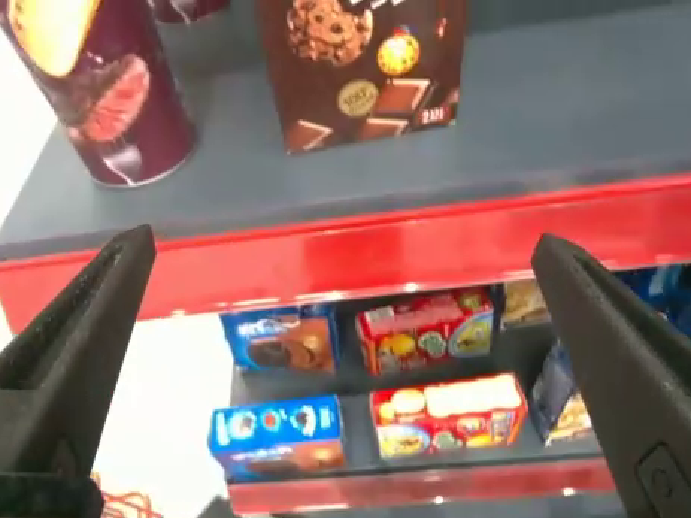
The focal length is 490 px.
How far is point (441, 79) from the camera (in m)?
0.226
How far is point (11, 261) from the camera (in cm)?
23.9
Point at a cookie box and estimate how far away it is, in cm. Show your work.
Position in the image: (364, 67)
Opposite edges: (269, 76), (460, 76)
Size in pixels = 460 - 269 = 191 px
True size ≈ 8.8 cm
Distance from the camera = focal length × true size / size in pixels = 490 × 8.8 / 191 = 22.6 cm
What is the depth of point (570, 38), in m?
0.278
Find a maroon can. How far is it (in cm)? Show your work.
Position in the image: (103, 82)
Opposite edges: (50, 103), (158, 37)
Size in pixels = √((158 - 50)² + (103 - 37)²) = 127 px
True size ≈ 5.7 cm
Distance from the camera = focal length × true size / size in pixels = 490 × 5.7 / 127 = 22.0 cm
